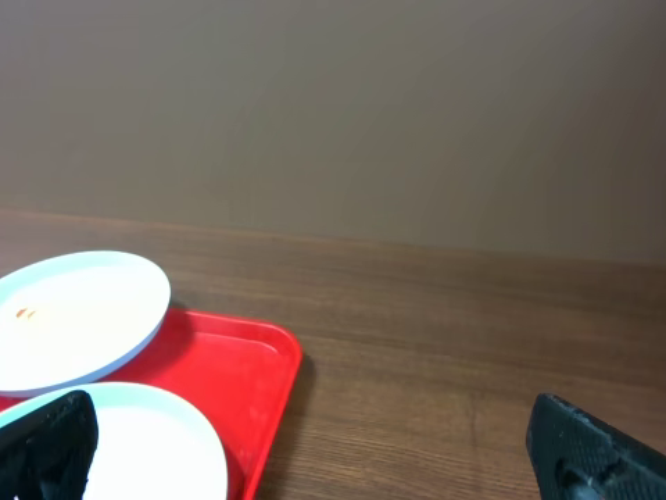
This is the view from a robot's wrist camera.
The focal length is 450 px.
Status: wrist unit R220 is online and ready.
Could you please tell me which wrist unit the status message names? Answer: The status message names wrist unit R220.
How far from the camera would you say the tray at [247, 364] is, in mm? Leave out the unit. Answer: 377
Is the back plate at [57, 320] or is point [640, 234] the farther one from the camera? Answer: point [640, 234]
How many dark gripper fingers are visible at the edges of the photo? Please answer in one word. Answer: Two
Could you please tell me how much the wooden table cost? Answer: I'm sorry, but the photo doesn't show what the table cost.
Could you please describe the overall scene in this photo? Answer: Pale, rounded dishes sit on and around a red tray at the left of a brown wood-grain surface, with a plain greyish-beige wall behind. The rest of the surface is empty, and dark gripper fingers show at the lower left and lower right edges.
